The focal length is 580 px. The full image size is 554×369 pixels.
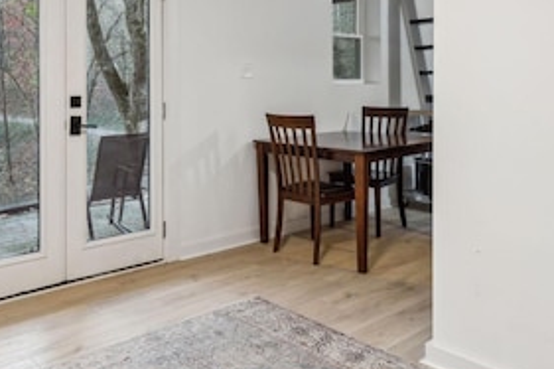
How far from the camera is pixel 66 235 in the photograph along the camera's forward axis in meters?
3.32

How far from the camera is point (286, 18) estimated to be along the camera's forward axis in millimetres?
4565

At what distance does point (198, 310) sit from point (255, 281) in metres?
0.58

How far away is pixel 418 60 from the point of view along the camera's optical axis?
5.94 m

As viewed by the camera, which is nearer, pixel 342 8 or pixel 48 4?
pixel 48 4

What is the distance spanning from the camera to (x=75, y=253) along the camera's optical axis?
339 cm

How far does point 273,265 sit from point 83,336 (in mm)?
1534

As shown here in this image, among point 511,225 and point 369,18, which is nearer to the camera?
point 511,225

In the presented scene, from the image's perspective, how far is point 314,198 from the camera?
4.00 m

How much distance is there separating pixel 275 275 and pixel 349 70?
2426 millimetres

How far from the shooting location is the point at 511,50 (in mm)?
2416

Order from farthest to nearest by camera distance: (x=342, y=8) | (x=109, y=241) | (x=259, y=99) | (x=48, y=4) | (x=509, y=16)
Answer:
(x=342, y=8) → (x=259, y=99) → (x=109, y=241) → (x=48, y=4) → (x=509, y=16)

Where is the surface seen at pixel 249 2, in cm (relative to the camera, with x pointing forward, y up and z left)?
(423, 135, 20)

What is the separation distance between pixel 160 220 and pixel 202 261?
403 mm

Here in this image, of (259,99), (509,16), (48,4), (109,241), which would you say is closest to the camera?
(509,16)

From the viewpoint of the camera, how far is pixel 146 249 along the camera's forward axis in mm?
3800

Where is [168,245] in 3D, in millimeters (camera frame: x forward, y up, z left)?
(3908, -403, 737)

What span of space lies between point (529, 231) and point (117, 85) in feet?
7.43

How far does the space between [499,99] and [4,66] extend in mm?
2355

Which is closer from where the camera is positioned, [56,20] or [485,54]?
[485,54]

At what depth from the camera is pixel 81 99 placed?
3.24 m

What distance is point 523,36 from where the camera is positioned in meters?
2.38

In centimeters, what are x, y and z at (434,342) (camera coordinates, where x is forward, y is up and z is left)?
(282, -65, -63)
